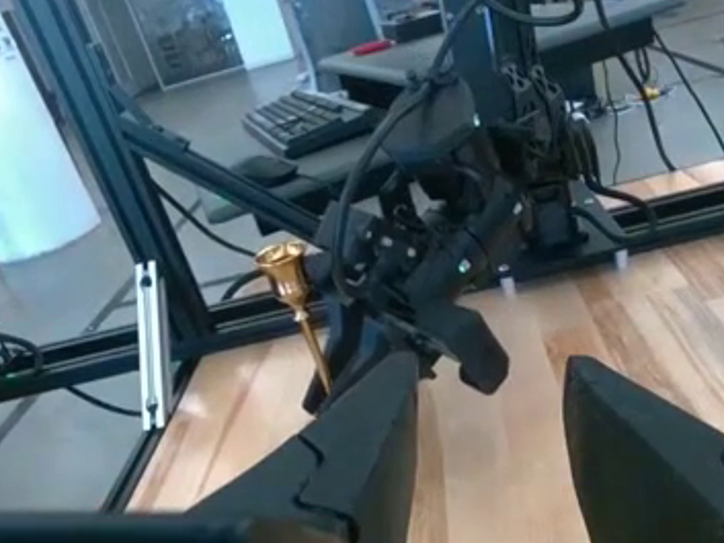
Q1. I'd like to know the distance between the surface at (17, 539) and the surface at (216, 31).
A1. 477.3 cm

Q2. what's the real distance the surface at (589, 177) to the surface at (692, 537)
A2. 57.1 cm

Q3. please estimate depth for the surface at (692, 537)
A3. 6.1 cm

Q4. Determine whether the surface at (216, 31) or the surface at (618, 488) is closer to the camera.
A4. The surface at (618, 488)

